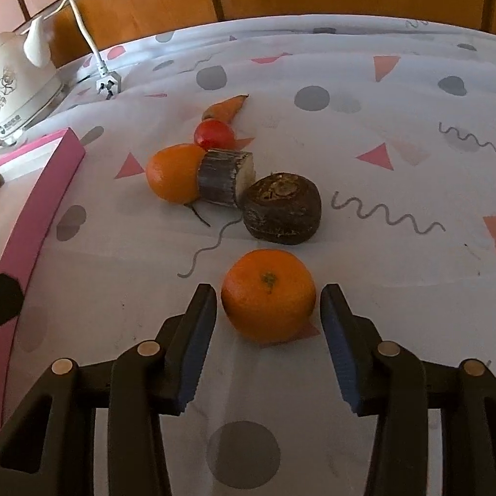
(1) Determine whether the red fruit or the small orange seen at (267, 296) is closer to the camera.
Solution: small orange
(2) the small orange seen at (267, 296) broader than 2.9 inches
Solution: no
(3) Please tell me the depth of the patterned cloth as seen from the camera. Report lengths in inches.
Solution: 6.5
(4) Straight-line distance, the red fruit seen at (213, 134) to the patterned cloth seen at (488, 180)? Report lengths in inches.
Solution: 7.7
